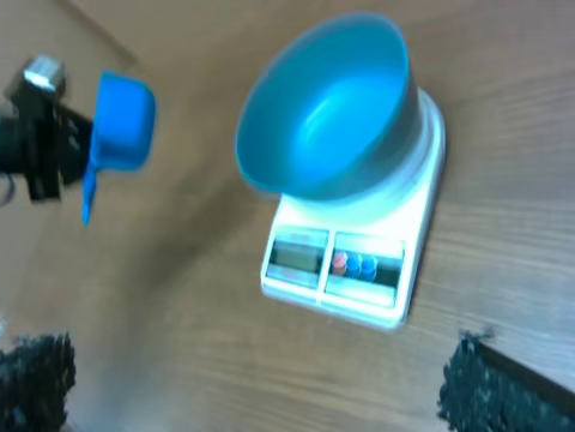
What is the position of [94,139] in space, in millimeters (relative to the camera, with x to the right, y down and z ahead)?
(-162, -64, 314)

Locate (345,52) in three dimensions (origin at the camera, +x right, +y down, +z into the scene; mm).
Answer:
(53, -150, 358)

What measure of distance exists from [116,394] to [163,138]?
41.9 centimetres

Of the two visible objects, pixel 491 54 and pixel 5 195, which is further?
pixel 5 195

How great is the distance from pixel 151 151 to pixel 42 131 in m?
0.375

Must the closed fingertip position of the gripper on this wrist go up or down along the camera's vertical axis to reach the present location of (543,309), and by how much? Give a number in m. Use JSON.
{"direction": "down", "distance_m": 0.026}

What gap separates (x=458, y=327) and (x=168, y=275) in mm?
367

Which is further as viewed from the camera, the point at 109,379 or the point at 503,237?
the point at 109,379

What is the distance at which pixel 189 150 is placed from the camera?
0.612 metres

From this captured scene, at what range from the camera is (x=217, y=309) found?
43.6 centimetres

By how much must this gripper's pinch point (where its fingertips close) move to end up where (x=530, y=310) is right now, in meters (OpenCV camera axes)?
(0.164, 0.027, 0.168)

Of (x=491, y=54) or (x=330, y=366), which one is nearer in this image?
(x=330, y=366)

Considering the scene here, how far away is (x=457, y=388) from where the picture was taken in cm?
9.6

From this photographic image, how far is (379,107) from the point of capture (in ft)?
1.167

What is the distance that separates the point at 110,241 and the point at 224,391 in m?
0.388

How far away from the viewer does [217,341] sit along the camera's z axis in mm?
418

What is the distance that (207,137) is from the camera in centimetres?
59.5

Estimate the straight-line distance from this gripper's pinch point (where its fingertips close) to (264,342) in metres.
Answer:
0.299

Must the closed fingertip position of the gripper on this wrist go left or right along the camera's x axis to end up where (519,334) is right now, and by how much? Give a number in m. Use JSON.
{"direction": "right", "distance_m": 0.157}

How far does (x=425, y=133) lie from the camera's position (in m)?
0.319

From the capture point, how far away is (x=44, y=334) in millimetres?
677

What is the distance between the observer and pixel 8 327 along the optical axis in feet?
2.602

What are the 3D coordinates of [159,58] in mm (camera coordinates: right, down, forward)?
(-288, -356, 857)

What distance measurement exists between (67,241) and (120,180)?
0.600ft

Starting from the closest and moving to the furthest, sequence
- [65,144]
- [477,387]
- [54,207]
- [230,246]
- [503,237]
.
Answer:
1. [477,387]
2. [503,237]
3. [65,144]
4. [230,246]
5. [54,207]

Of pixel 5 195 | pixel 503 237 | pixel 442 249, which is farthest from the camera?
pixel 5 195

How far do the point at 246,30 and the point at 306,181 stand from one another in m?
0.413
